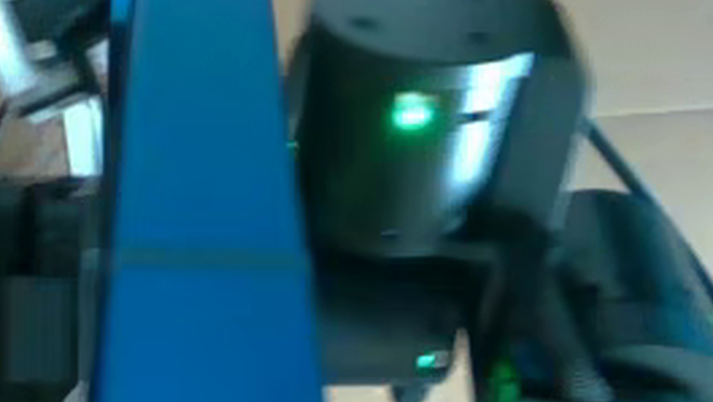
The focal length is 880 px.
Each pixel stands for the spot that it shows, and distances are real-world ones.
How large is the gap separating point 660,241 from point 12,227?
18.5 cm

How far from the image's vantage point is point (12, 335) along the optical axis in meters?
0.207

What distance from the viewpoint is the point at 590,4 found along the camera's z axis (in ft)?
3.076

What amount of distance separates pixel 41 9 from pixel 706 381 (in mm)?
196

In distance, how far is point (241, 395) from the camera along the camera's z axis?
0.061 m

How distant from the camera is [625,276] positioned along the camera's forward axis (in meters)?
0.261

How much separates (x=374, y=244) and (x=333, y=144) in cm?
2.8

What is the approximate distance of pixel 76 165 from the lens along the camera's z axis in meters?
0.592

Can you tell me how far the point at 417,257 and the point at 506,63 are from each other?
5.7 centimetres

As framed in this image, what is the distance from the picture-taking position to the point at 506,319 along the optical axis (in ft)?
0.779

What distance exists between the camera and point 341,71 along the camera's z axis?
7.78 inches

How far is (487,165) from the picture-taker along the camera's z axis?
216mm

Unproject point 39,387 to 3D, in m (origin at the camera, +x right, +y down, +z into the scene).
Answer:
(-0.079, 0.047, 0.211)

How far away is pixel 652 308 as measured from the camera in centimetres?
25.1

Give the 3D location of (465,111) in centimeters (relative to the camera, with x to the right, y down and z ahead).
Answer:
(2.3, -2.0, 20.0)

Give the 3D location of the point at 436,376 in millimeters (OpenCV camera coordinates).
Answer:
(20, 47, 250)
